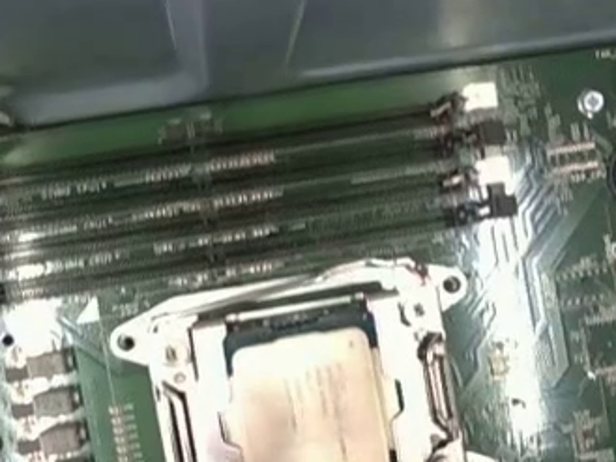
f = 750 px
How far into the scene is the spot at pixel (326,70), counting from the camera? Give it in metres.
approx. 0.210 metres

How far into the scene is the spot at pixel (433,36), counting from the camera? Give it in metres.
approx. 0.199 metres

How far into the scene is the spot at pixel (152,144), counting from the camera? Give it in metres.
approx. 0.210 metres

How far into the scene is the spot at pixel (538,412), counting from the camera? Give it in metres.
approx. 0.217 metres

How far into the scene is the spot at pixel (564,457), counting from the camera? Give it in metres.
approx. 0.216 metres

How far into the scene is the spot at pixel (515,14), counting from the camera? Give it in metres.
approx. 0.191 metres

